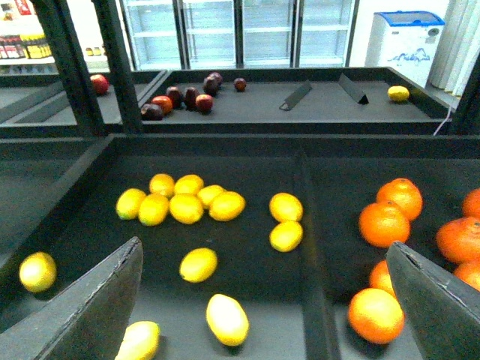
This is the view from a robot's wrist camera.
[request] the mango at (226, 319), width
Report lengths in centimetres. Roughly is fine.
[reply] 6 cm
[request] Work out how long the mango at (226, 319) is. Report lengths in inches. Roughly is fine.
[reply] 3 in
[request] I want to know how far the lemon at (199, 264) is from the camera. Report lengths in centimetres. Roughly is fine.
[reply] 56 cm
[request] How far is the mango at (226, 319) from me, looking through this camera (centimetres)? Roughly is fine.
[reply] 45 cm
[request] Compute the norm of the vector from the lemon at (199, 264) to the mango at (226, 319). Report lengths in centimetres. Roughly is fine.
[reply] 13 cm
